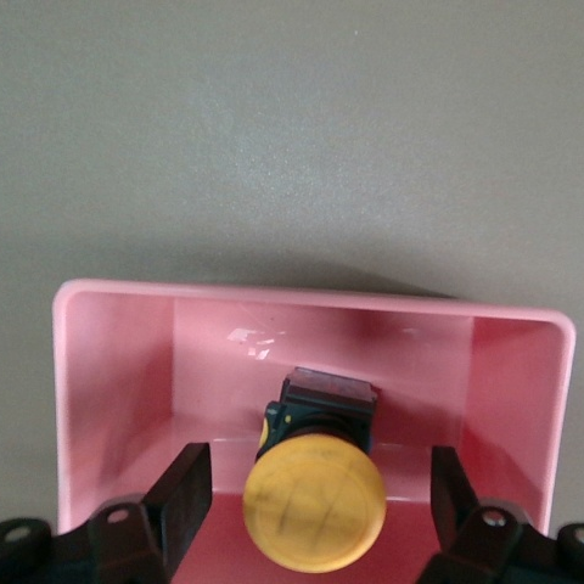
If you covered the right half of this photo with your hand, would most of the pink bin @ 167,365 still be visible? yes
When the pink bin @ 167,365 is dragged toward the photo's centre, which side of it leads, right or left? right
